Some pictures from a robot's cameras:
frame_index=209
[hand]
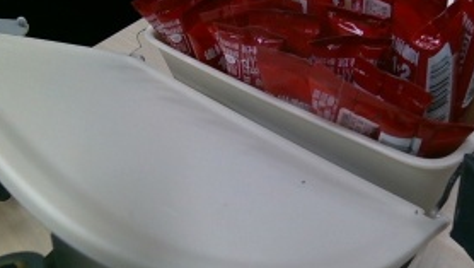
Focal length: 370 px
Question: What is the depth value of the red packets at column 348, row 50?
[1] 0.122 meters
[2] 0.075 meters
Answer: [1] 0.122 meters

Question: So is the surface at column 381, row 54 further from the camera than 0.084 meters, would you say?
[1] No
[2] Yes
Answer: [2] Yes

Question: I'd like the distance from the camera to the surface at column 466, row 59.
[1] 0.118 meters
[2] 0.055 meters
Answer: [1] 0.118 meters

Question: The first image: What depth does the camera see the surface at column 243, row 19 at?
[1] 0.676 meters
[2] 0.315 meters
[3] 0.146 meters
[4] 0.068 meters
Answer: [3] 0.146 meters

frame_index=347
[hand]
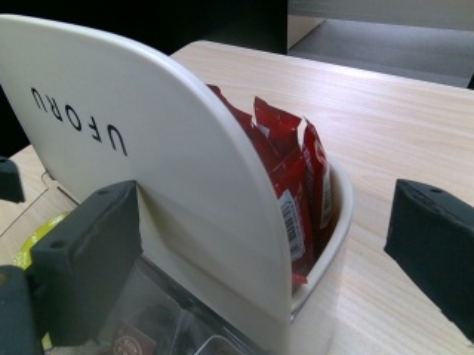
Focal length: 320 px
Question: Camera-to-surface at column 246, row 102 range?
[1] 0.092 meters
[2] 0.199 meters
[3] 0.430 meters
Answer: [3] 0.430 meters

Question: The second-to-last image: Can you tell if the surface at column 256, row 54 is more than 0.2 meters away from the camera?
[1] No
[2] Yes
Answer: [1] No

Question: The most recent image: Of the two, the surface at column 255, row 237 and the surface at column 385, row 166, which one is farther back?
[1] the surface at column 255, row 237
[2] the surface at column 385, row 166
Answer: [2] the surface at column 385, row 166

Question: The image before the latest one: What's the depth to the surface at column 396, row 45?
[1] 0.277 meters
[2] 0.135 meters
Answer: [2] 0.135 meters

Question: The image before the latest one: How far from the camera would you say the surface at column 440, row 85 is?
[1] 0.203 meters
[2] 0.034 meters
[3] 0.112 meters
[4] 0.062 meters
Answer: [3] 0.112 meters

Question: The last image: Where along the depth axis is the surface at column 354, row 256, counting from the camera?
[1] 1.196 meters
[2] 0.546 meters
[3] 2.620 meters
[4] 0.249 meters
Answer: [4] 0.249 meters

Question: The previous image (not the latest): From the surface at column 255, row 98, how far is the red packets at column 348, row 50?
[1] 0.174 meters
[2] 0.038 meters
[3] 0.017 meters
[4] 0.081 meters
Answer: [2] 0.038 meters

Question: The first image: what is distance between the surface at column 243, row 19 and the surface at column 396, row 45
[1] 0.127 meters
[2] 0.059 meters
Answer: [2] 0.059 meters

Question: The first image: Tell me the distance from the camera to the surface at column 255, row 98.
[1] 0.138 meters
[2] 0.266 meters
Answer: [1] 0.138 meters

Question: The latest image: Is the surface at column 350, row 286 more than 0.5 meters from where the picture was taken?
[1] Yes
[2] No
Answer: [2] No

